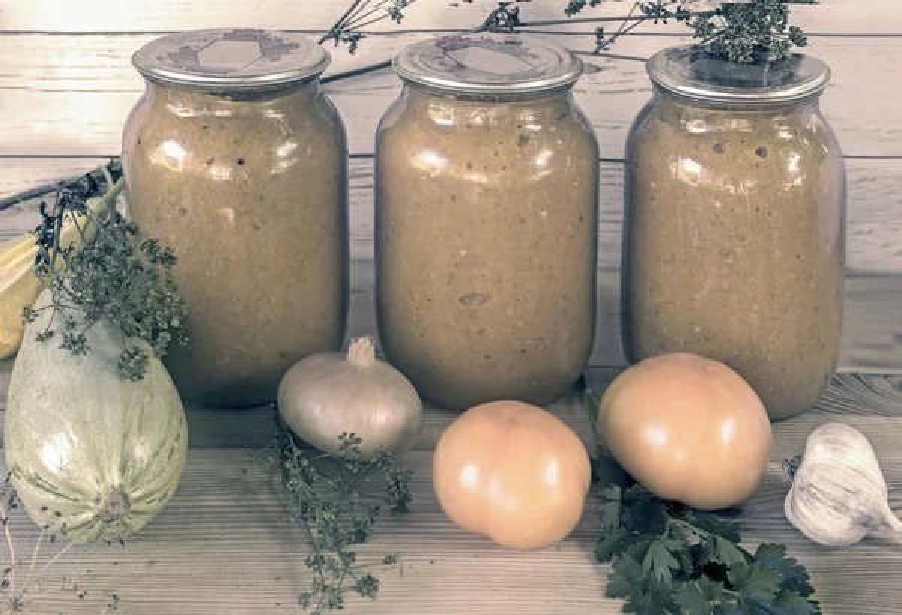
How far from the camera would you say the onion is (millimetres)? Answer in JSON.
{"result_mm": 781}
Is the distance from the camera to the yellow tomato @ (x=687, y=430) greater than the distance to point (x=880, y=316)? Answer in JSON.
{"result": false}
Tell me how far into the scene the glass jar @ (x=244, y=205) sits, measured from the camera. I need it in millimetres. Answer in JSON.
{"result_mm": 794}
So is the metal lid @ (x=230, y=59) further from the camera than 420 mm, would you say? Answer in JSON.
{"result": true}
